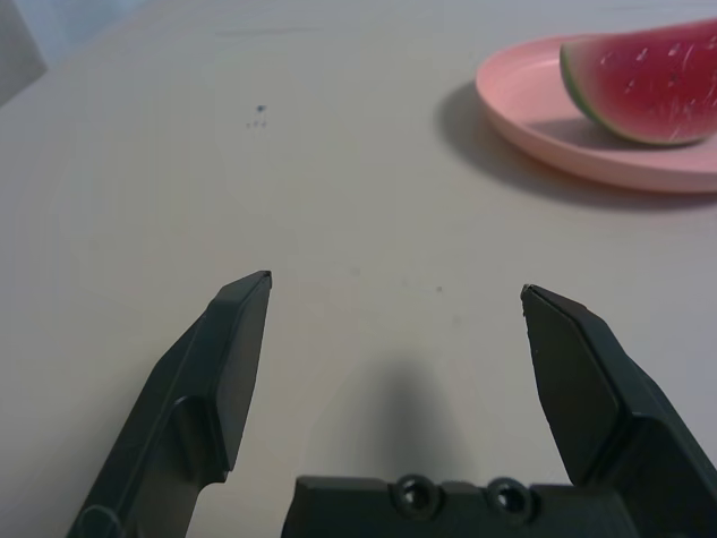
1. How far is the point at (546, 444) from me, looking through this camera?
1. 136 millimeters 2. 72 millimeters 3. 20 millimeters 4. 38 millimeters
1
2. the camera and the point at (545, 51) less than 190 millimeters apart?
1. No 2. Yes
1
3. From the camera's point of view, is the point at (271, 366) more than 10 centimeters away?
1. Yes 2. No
1
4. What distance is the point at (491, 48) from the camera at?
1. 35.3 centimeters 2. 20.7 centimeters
1
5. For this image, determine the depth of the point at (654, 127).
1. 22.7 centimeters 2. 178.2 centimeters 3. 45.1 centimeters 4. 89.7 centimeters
1
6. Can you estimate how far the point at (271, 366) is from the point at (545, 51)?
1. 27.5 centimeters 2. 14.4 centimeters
1
